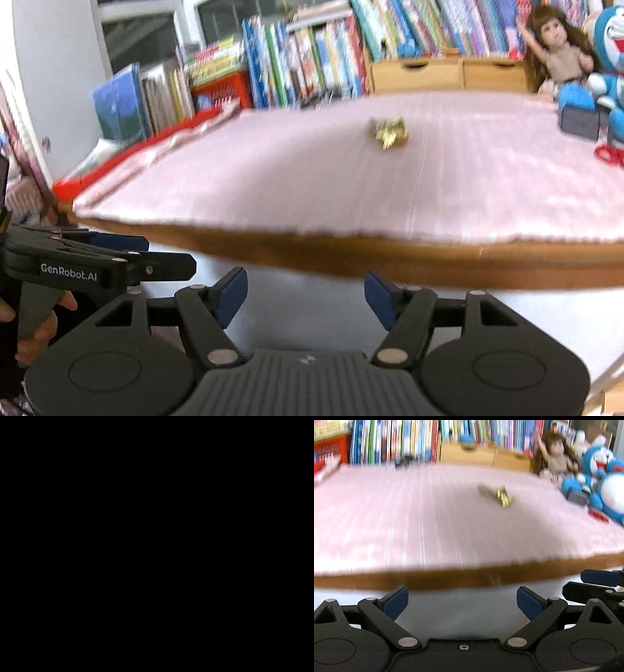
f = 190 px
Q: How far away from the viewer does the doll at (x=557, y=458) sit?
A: 67.7 cm
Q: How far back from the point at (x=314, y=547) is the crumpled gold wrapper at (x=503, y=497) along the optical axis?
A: 19.2 cm
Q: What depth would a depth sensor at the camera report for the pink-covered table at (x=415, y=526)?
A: 27.4 cm
